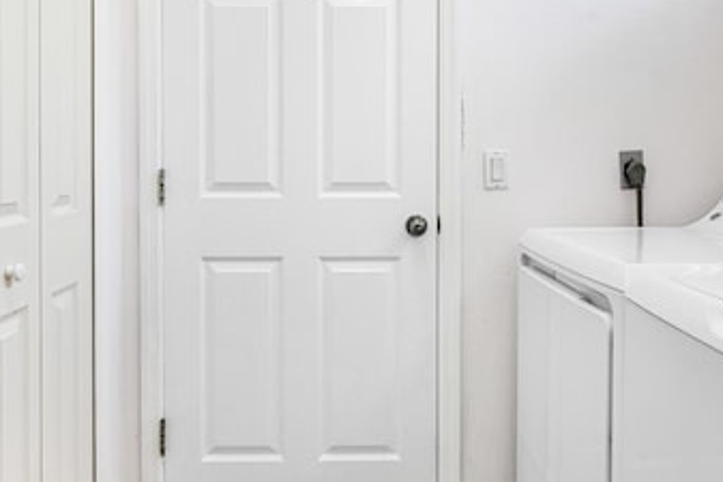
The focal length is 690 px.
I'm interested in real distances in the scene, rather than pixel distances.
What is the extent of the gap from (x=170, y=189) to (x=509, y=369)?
1.09 m

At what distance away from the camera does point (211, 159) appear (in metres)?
1.95

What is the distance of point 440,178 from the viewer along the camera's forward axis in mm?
1946

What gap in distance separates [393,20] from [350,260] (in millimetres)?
688

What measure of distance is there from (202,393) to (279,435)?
25 centimetres

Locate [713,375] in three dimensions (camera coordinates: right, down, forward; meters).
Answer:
(0.46, 0.17, 0.92)

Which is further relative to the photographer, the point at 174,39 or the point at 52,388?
the point at 174,39

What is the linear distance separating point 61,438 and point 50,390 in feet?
0.44

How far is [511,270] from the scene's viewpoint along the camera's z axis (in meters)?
1.98

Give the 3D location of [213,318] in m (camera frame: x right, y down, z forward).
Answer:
(-0.42, 0.21, 1.99)

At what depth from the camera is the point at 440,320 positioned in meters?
1.99

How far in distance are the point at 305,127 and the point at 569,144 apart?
750 millimetres

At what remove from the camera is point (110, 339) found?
6.26 ft

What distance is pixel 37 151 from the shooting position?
57.3 inches

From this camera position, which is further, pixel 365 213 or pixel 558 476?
pixel 365 213

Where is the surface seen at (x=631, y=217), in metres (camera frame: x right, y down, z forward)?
(0.77, -0.07, 1.97)

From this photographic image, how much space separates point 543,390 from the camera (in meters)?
1.69

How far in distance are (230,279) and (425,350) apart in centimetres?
59

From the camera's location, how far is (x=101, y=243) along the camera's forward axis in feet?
5.99

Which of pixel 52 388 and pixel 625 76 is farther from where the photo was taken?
pixel 625 76

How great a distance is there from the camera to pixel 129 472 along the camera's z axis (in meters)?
2.04
